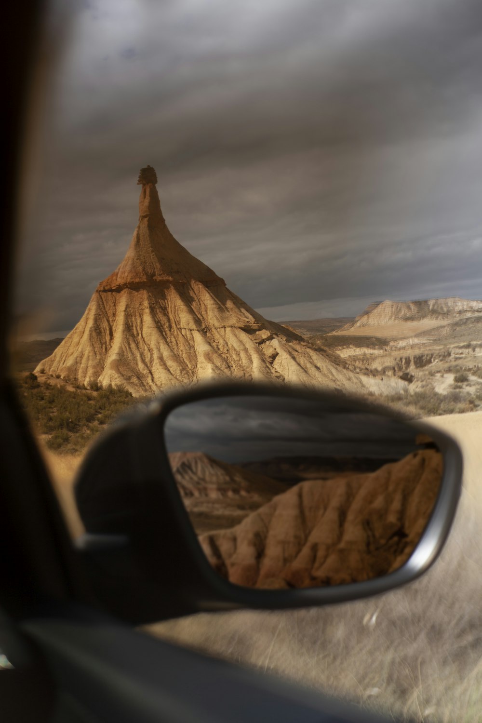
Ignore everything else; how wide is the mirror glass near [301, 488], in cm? Approximately 15.7 centimeters.
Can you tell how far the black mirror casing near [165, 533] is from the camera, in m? The camera is 0.598 meters from the black mirror casing near [165, 533].
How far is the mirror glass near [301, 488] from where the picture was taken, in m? The depth is 0.577 meters.
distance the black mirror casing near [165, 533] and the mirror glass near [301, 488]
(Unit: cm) roughly 9.0 centimeters
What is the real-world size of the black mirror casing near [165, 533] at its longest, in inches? It measures roughly 9.0 inches.
